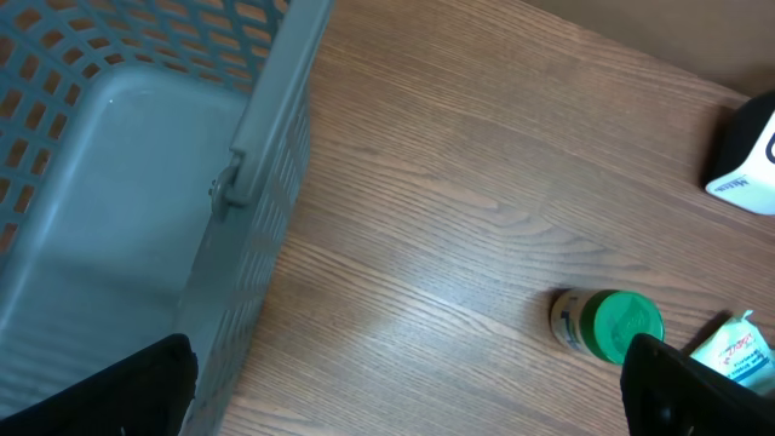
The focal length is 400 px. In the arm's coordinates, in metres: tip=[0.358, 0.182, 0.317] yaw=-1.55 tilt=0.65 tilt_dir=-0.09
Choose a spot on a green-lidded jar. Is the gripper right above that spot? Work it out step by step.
Green-lidded jar: at (598, 319)
Where the gripper would land: (361, 307)
Error right in the picture ≈ 0.173 m
Error up in the picture ≈ -0.003 m
Picture right, in the arm's axes = (cos(yaw), sin(yaw)) = (cos(-1.55), sin(-1.55)) = (0.021, -1.000)
Picture up, in the arm's axes = (-sin(yaw), cos(yaw)) = (1.000, 0.021)
Move = error right × picture right + error up × picture up = 0.173 × (0.021, -1.000) + (-0.003) × (1.000, 0.021) = (0.001, -0.173) m
New position = tip + move = (0.358, 0.182) + (0.001, -0.173) = (0.359, 0.009) m
Length of the move = √(0.001² + (-0.173)²) = 0.173 m
Lined up (within 0.02 m)? 0.173 ≥ 0.02, so no
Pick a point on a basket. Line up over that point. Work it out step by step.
Basket: at (154, 108)
Where the gripper would land: (361, 307)
Error right in the picture ≈ -0.227 m
Error up in the picture ≈ 0.207 m
Picture right, in the arm's axes = (cos(yaw), sin(yaw)) = (cos(-1.55), sin(-1.55)) = (0.021, -1.000)
Picture up, in the arm's axes = (-sin(yaw), cos(yaw)) = (1.000, 0.021)
Move = error right × picture right + error up × picture up = -0.227 × (0.021, -1.000) + 0.207 × (1.000, 0.021) = (0.202, 0.231) m
New position = tip + move = (0.358, 0.182) + (0.202, 0.231) = (0.560, 0.413) m
Length of the move = √(0.202² + 0.231²) = 0.307 m
Lined up already (within 0.02 m)? 0.307 ≥ 0.02, so no
